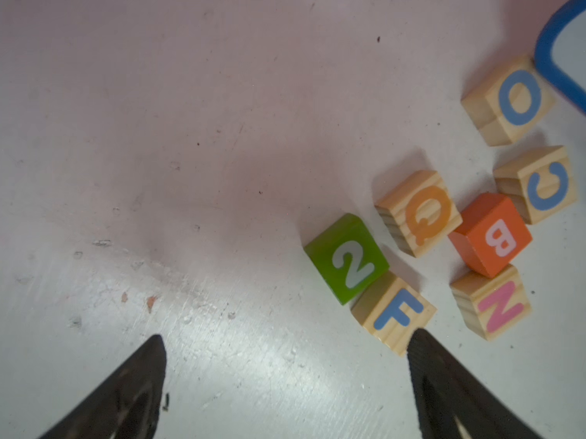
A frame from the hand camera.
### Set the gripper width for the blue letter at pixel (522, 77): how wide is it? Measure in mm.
The blue letter at pixel (522, 77) measures 22 mm across.

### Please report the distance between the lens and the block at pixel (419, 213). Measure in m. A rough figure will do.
The block at pixel (419, 213) lies at roughly 0.13 m from the camera.

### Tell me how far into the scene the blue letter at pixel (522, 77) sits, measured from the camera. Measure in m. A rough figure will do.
The blue letter at pixel (522, 77) has a depth from the camera of 0.13 m.

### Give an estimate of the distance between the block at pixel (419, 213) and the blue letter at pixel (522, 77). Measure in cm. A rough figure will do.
The 3D distance between the block at pixel (419, 213) and the blue letter at pixel (522, 77) comes to 8 cm.

